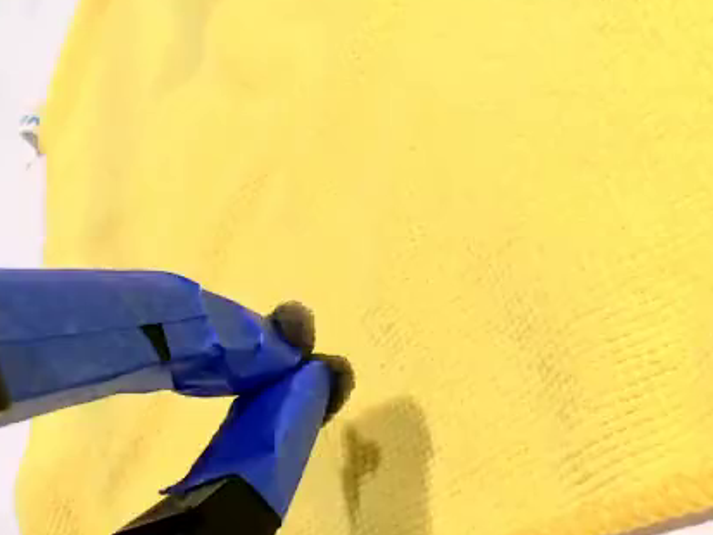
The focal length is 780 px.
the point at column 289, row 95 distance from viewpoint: 8.7 inches
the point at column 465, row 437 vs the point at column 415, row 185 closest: The point at column 465, row 437
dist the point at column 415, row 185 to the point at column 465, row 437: 2.3 inches
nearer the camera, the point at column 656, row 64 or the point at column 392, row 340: The point at column 656, row 64
